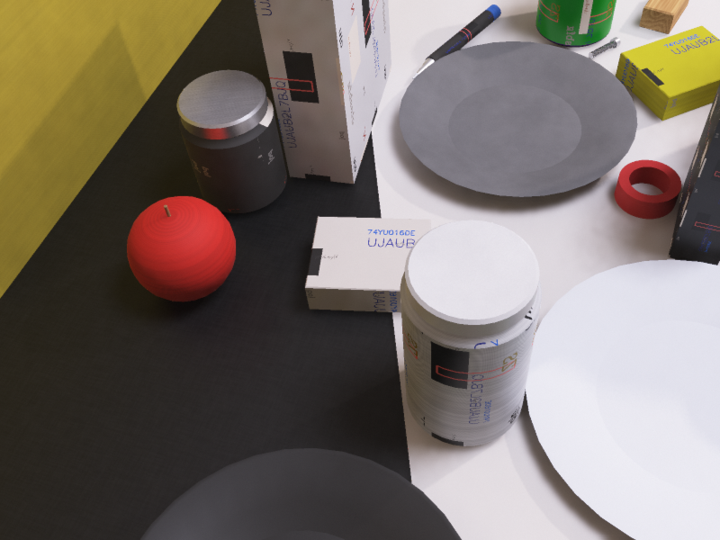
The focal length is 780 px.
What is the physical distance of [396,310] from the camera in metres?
0.582

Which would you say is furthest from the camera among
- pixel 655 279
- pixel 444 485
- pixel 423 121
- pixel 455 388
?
pixel 423 121

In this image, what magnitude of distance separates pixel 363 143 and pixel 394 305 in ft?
0.583

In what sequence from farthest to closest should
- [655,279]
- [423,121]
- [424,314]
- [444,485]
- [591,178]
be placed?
[423,121]
[591,178]
[655,279]
[444,485]
[424,314]

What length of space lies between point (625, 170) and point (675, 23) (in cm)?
23.9

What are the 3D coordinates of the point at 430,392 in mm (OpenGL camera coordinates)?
(43, -74, -469)

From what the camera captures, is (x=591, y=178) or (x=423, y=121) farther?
(x=423, y=121)

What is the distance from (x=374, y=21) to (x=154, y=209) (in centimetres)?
25.5

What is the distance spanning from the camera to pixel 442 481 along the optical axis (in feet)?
1.638

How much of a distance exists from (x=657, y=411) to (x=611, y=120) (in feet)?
0.916

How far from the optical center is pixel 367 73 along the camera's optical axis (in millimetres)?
666

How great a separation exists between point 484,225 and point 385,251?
15.3cm

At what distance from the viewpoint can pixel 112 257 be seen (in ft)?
2.108

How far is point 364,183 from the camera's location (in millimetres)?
674

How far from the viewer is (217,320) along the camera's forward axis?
594 mm

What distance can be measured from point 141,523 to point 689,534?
337mm

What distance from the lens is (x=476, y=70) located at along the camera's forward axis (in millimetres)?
737

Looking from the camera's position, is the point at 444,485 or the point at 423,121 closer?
the point at 444,485

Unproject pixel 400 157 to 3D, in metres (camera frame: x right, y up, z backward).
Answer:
(0.036, 0.099, -0.688)

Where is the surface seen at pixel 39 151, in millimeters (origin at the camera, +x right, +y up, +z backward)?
(-263, 97, -635)

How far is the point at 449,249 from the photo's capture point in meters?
0.432

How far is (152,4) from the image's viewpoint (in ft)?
2.445
